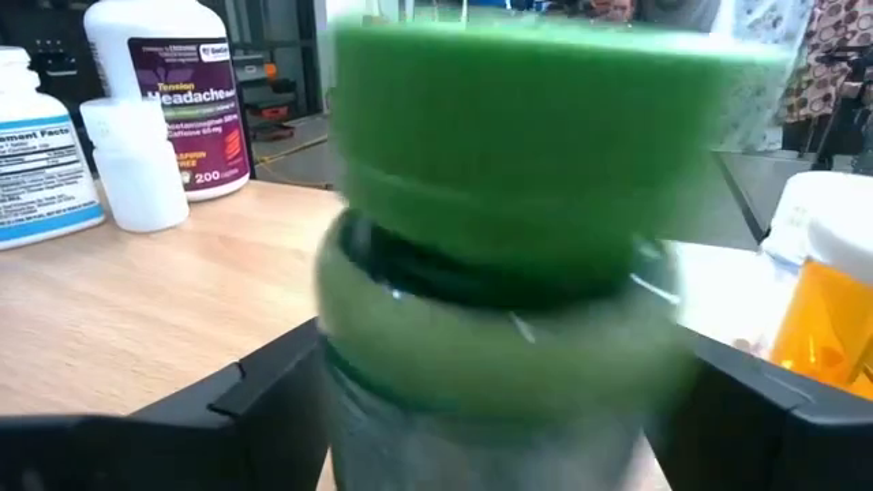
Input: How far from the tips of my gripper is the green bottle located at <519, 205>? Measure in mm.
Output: 61 millimetres
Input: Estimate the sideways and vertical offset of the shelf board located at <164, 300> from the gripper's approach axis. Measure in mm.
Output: 118 millimetres left; 23 millimetres down
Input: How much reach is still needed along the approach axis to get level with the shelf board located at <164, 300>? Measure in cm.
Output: 5.3 centimetres
